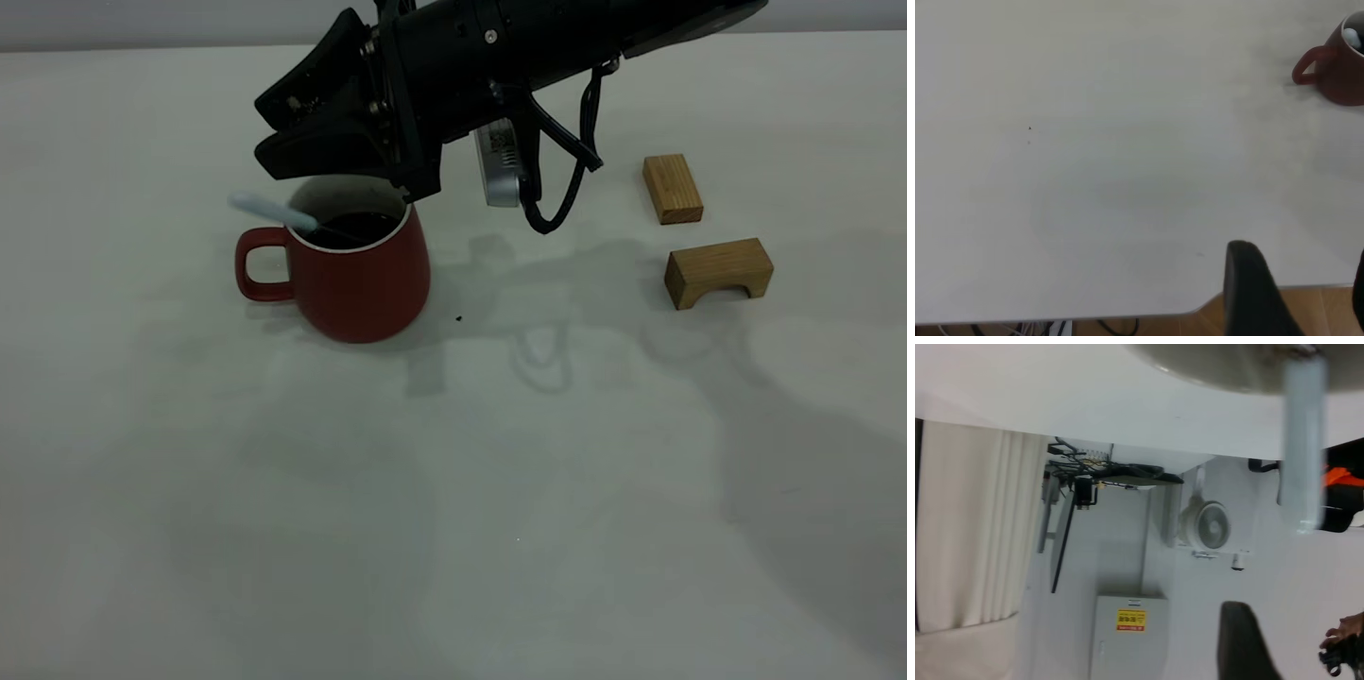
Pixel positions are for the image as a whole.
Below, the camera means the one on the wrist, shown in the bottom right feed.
Question: Quick check: width of the yellow sticker seen at [1130, 619]?
Options: 0.09 m | 0.05 m | 0.28 m | 0.16 m
Answer: 0.16 m

